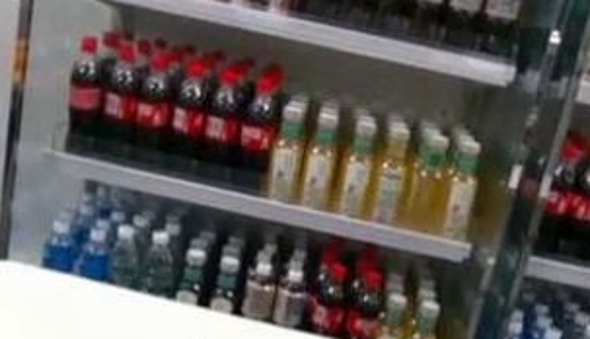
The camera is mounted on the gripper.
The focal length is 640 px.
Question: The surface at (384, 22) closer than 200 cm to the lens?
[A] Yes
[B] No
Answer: A

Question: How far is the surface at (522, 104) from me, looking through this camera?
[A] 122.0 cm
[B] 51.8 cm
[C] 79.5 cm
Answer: A

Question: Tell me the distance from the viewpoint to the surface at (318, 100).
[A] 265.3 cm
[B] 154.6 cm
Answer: B

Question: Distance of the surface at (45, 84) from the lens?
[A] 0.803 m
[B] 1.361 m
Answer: B

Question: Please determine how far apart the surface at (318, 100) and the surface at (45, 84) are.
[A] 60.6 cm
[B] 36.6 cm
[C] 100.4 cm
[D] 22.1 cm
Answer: A

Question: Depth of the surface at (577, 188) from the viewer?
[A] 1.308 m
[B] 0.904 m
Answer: A

